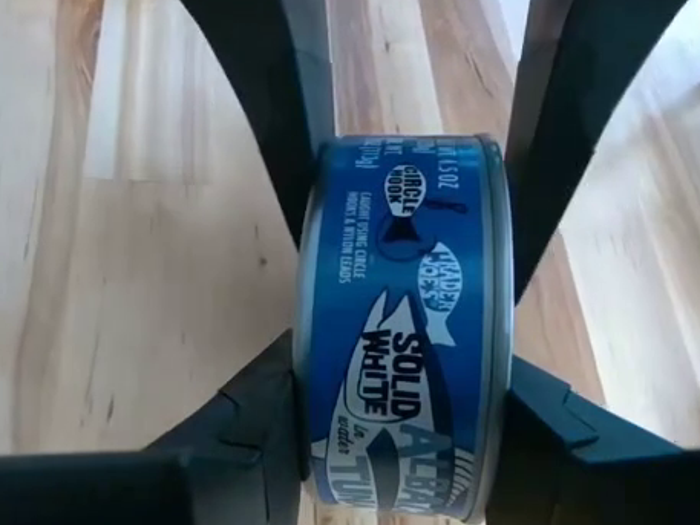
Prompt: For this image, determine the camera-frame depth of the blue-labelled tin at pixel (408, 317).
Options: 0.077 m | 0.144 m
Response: 0.077 m

